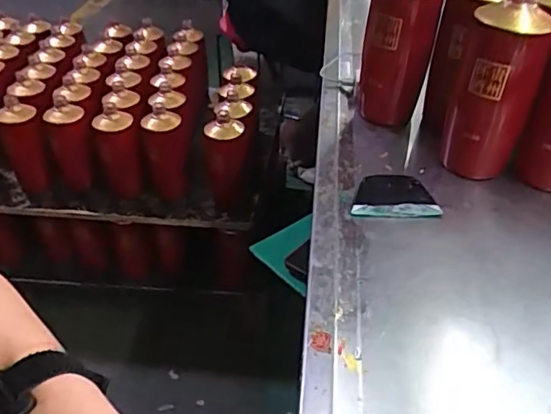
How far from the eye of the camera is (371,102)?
787 mm

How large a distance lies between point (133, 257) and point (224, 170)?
314 mm

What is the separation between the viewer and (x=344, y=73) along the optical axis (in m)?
0.850

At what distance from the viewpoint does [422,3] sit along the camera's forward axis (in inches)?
26.47

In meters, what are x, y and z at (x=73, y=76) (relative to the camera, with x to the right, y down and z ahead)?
(-0.427, -0.277, 1.193)

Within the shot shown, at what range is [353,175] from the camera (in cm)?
61.3

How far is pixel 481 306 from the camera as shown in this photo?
1.509 ft

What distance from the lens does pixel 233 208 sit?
1146mm

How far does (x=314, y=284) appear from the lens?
473 millimetres

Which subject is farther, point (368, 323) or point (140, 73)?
point (140, 73)

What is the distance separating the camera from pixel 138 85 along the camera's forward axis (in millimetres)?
1200

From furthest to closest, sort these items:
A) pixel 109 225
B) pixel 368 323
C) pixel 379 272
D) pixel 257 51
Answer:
pixel 257 51, pixel 109 225, pixel 379 272, pixel 368 323

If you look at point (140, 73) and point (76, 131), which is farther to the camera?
point (140, 73)

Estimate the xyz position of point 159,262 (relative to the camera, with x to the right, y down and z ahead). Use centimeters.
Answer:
(-26.7, 12.9, 127.2)

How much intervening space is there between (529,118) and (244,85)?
2.184 ft

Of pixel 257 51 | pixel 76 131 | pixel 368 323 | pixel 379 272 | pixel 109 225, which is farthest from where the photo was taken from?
pixel 257 51

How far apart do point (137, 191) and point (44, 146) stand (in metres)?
0.207

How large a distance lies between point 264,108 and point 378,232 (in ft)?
3.307

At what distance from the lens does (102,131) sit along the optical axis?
3.520 ft

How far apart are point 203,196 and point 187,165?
7.1cm

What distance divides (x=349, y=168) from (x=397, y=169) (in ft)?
0.179

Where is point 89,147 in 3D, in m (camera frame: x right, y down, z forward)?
(-0.366, -0.117, 1.102)

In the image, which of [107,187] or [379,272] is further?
[107,187]
